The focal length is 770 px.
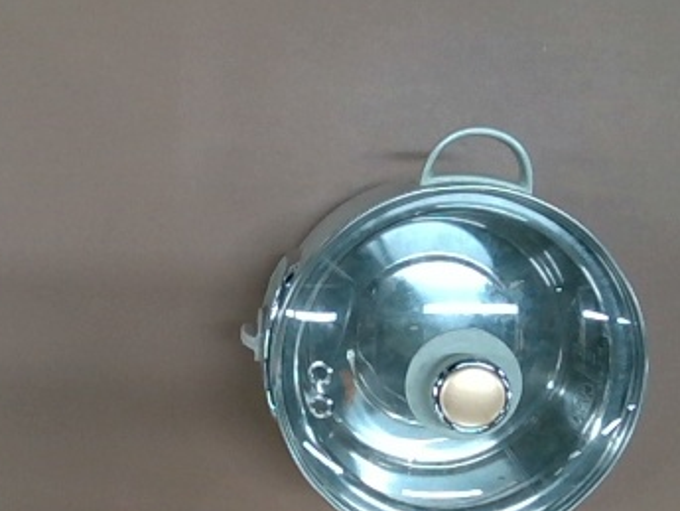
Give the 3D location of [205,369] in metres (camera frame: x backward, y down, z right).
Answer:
(-0.619, 0.094, -0.111)

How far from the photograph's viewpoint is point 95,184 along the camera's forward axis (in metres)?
0.60

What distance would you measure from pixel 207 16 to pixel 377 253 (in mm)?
224

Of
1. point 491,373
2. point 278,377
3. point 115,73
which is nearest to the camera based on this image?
point 491,373

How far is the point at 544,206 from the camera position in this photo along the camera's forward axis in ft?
1.62

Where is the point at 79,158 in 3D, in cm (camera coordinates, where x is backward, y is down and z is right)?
(-60.0, -7.7, -20.7)

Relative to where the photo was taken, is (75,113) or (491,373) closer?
(491,373)

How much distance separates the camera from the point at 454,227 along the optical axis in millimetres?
575

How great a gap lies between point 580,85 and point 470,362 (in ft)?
0.89

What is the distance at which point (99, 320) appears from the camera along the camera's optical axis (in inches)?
24.12

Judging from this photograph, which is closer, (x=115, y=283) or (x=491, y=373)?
(x=491, y=373)

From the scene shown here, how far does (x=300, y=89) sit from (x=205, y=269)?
15.9cm

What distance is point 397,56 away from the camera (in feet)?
1.97

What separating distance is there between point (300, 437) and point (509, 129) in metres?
0.29

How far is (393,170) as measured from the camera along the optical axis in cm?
60.9

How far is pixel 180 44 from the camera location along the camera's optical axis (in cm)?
59.5

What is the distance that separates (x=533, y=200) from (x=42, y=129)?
14.85 inches

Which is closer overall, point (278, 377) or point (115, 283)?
point (278, 377)

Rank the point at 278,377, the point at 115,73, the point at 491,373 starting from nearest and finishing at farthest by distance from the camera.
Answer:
the point at 491,373
the point at 278,377
the point at 115,73

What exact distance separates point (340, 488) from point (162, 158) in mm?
289

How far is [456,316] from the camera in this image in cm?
59.0

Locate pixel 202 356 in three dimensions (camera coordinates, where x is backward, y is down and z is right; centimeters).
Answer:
(-61.8, 8.3, -11.4)

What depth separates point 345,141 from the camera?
0.60m
